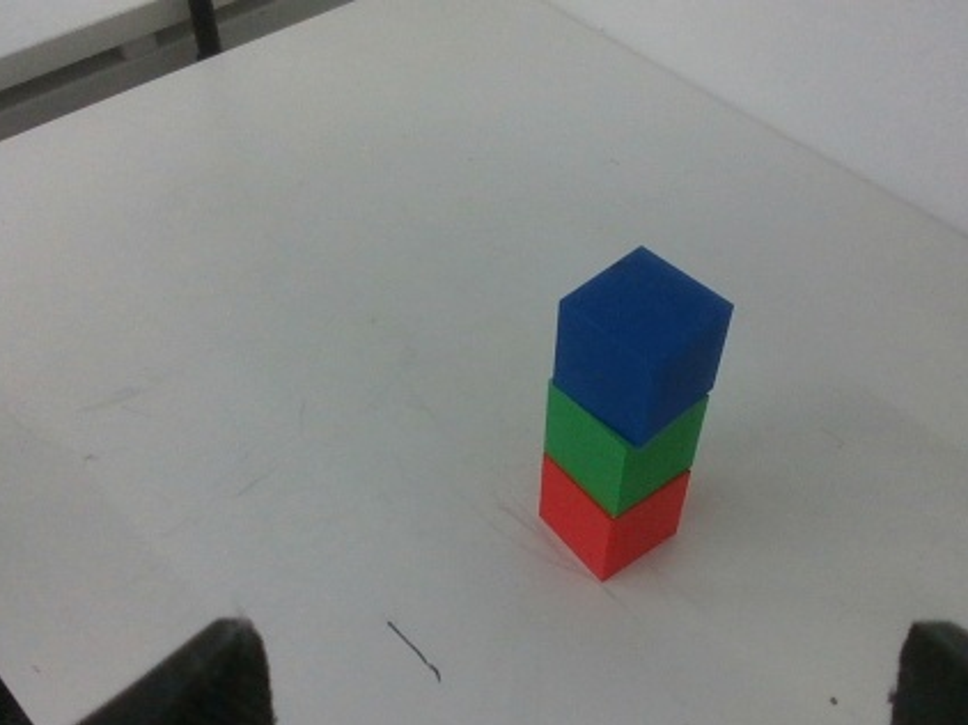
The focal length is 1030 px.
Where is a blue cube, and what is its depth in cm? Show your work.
Position in the image: (645, 320)
Endpoints: (572, 294), (706, 391)
Size in the image = √((706 - 572)² + (391 - 294)²) = 165 px
Physical size ≈ 7.1 cm
Distance = focal length × physical size / size in the image = 1030 × 7.1 / 165 = 44.3 cm
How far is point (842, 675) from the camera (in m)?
0.470
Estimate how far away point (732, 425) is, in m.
0.570
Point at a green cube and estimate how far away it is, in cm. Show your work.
Position in the image: (618, 471)
Endpoints: (546, 446), (693, 458)
Size in the image = √((693 - 546)² + (458 - 446)²) = 147 px
Physical size ≈ 6.7 cm
Distance = focal length × physical size / size in the image = 1030 × 6.7 / 147 = 46.9 cm
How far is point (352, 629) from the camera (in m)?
0.471
